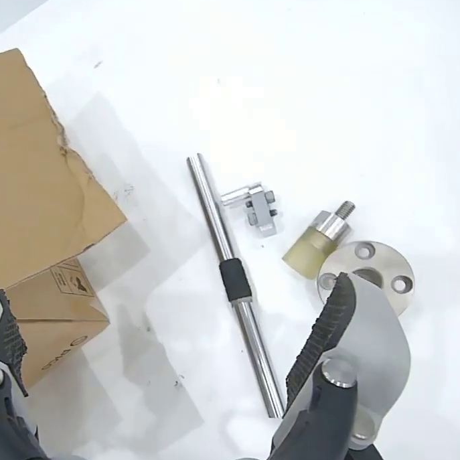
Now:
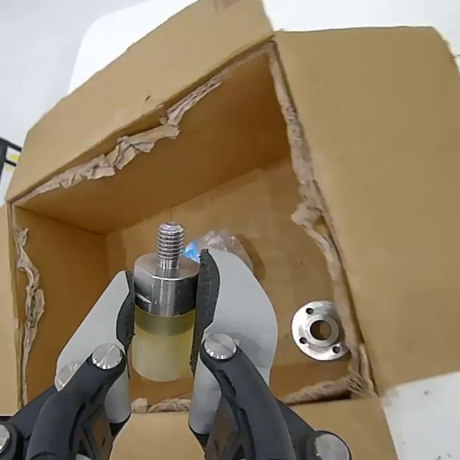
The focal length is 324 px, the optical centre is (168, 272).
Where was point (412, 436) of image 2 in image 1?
[150, 370]
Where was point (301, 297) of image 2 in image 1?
hidden
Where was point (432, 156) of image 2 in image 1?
[7, 133]
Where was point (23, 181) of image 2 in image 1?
out of view
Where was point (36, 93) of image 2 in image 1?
out of view
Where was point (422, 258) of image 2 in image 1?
out of view
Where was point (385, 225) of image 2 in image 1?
out of view
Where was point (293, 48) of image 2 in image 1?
out of view
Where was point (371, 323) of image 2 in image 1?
out of view
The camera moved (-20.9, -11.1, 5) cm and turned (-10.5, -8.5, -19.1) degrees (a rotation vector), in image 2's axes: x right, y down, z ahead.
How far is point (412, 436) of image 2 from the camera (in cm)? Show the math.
In image 1: (150, 370)
Lens distortion: too large to triangulate
Depth ≈ 26.8 cm
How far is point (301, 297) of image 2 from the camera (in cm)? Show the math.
In image 1: hidden, so can't triangulate
Depth ≈ 33.7 cm
